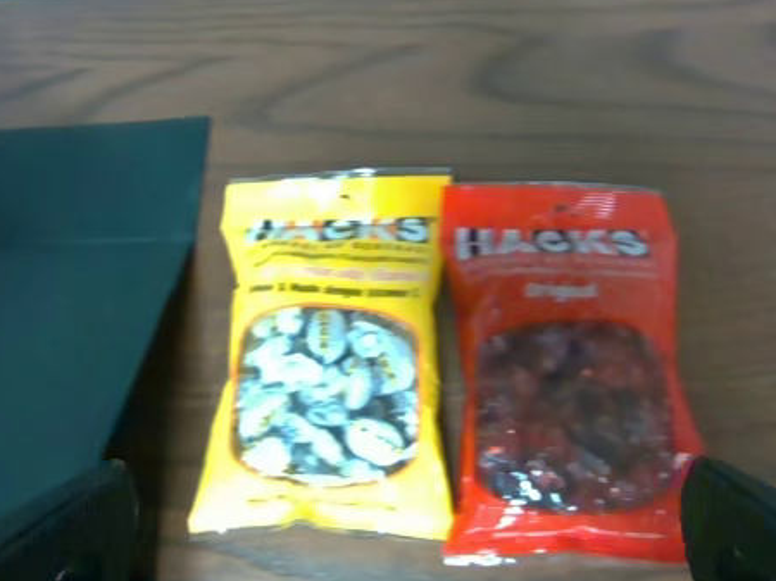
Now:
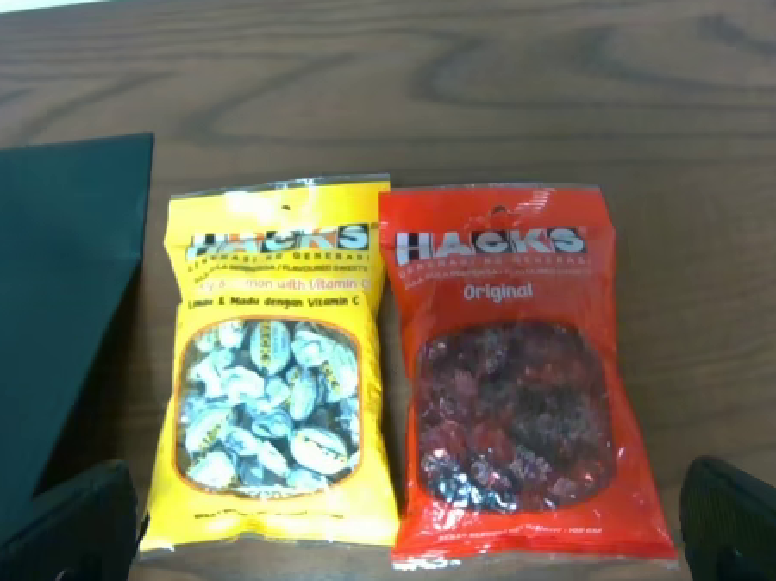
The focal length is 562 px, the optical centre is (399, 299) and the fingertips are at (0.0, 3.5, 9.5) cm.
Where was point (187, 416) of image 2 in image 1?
[242, 400]
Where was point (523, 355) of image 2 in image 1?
[583, 356]
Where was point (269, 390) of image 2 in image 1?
[326, 378]
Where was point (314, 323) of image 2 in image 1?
[372, 313]
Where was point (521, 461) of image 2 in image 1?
[580, 462]
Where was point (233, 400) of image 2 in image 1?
[289, 387]
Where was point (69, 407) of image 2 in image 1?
[131, 385]
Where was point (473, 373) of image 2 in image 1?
[533, 371]
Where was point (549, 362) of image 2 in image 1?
[610, 365]
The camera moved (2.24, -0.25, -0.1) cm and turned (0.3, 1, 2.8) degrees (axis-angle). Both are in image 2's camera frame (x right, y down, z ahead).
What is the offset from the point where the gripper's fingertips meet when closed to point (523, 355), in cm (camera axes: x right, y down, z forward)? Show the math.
In image 1: (583, 356)
Lens distortion: small
Without the rotation = (583, 356) rotated by (-0.3, -1, -2.8) degrees = (575, 350)
Parallax in x = 575 - 523 = 52 px
Pixels from centre = 575 - 399 = 176 px
Depth = (focal length · move right - pixels from centre · move ahead) / parallax = (562 · 2.24 - 176 · (-0.1)) / 52 = (1258.88 - (-17.6)) / 52 = 1276.48 / 52 = 24.5 cm
Right of the camera = (x - centre x) · depth / focal length = (523 - 399) · 24.5 / 562 = 5.4 cm
Down from the camera = (y - centre y) · depth / focal length = (355 - 299) · 24.5 / 562 = 2.4 cm
From the fingertips = (right, down, depth) - fingertips = (5.4, 2.4, 24.5) - (0.0, 3.5, 9.5) = (5.4, -1.1, 15.0) cm
If I closed now, would that point be between the fingertips? no
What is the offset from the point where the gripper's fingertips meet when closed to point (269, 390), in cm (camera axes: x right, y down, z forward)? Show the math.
In image 1: (326, 378)
Lens distortion: small
Without the rotation = (326, 378) rotated by (-0.3, -1, -2.8) degrees = (320, 385)
Parallax in x = 320 - 269 = 51 px
Pixels from centre = 320 - 399 = -79 px
Depth = (focal length · move right - pixels from centre · move ahead) / parallax = (562 · 2.24 - (-79) · (-0.1)) / 51 = (1258.88 - 7.9) / 51 = 1250.98 / 51 = 24.5 cm
Right of the camera = (x - centre x) · depth / focal length = (269 - 399) · 24.5 / 562 = -5.7 cm
Down from the camera = (y - centre y) · depth / focal length = (390 - 299) · 24.5 / 562 = 4.0 cm
From the fingertips = (right, down, depth) - fingertips = (-5.7, 4.0, 24.5) - (0.0, 3.5, 9.5) = (-5.7, 0.5, 15.0) cm
If I closed now, would that point be between the fingertips? no
